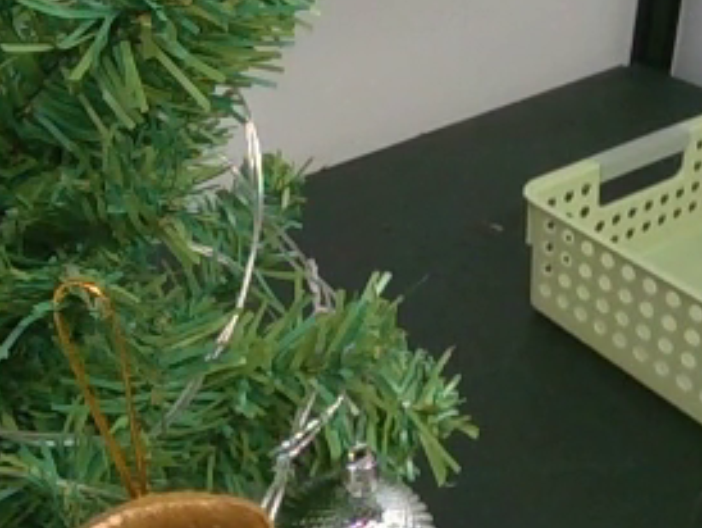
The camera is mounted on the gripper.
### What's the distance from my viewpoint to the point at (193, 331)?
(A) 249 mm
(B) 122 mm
A

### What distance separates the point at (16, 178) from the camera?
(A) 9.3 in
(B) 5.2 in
A

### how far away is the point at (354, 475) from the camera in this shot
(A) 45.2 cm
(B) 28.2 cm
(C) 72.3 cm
B

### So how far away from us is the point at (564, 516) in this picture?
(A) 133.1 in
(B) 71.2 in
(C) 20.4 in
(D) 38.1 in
C

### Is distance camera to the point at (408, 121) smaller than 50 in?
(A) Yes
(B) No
A

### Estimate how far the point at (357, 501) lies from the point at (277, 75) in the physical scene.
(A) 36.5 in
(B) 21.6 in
B

